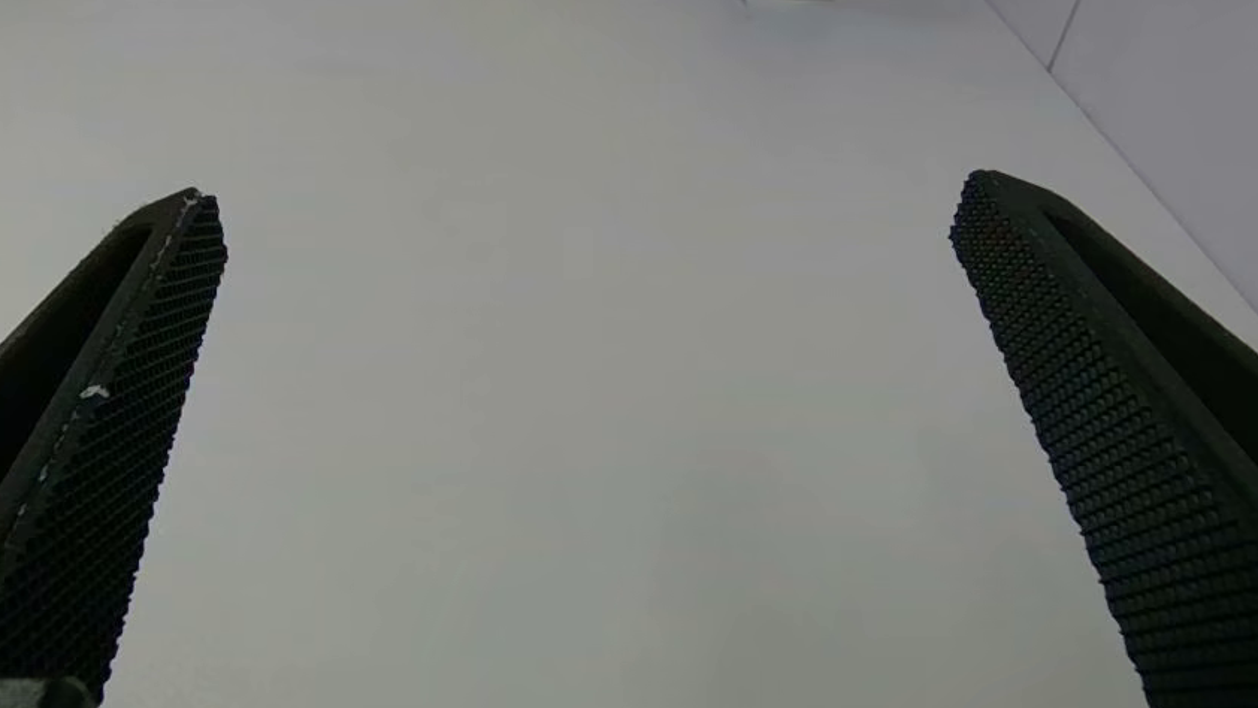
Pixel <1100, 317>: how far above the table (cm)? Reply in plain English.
Its height is 15.0 centimeters.
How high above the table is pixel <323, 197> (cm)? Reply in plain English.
It's 0.0 centimeters up.
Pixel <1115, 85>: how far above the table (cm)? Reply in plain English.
Its height is 1.8 centimeters.
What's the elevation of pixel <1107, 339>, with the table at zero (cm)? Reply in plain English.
It's 14.9 centimeters up.
